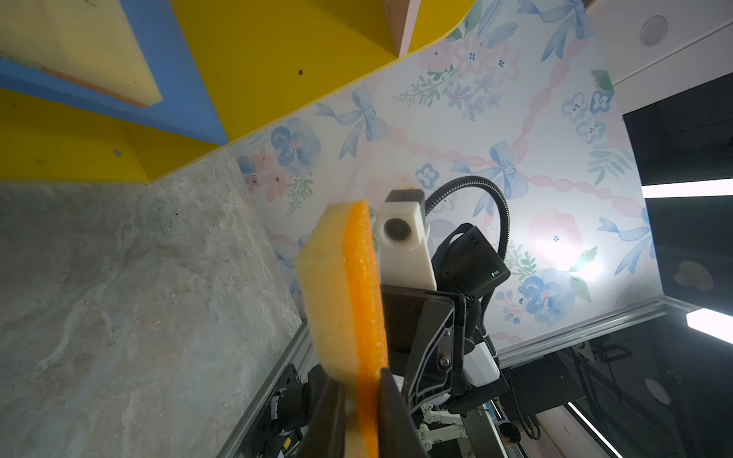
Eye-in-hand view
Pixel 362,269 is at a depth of 2.9 inches.
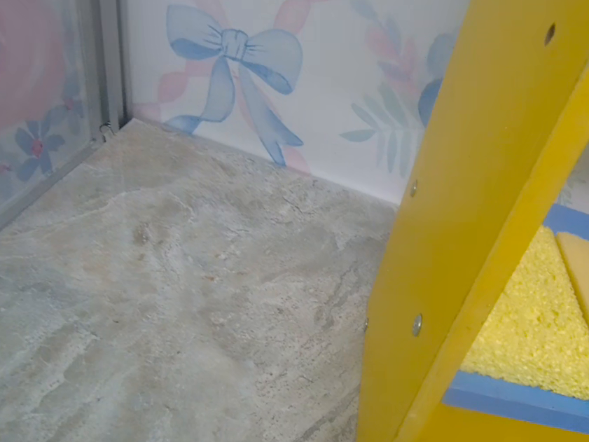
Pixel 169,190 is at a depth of 20.3 inches.
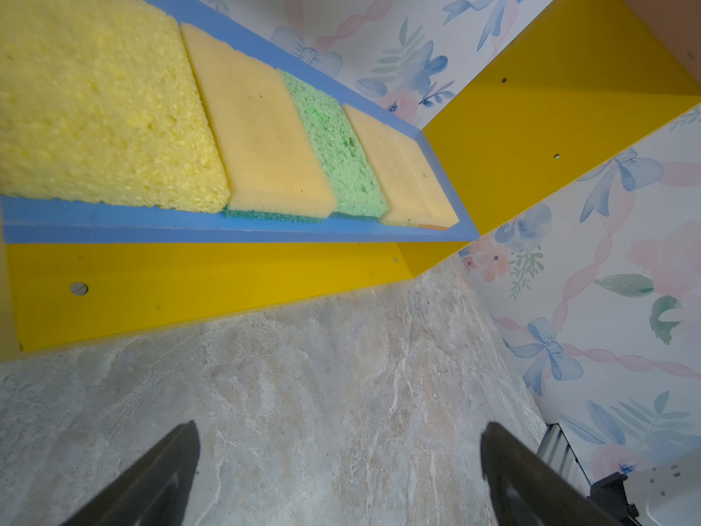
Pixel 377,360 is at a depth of 15.6 inches.
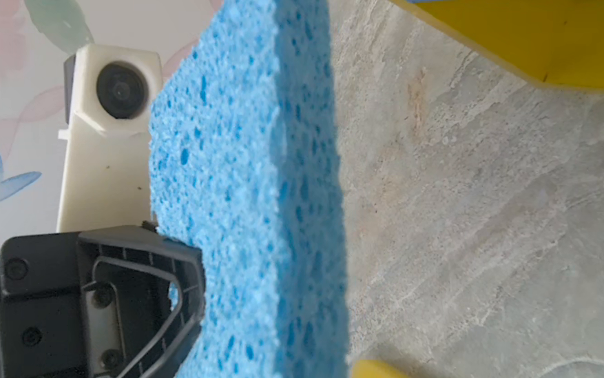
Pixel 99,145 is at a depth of 7.5 inches.
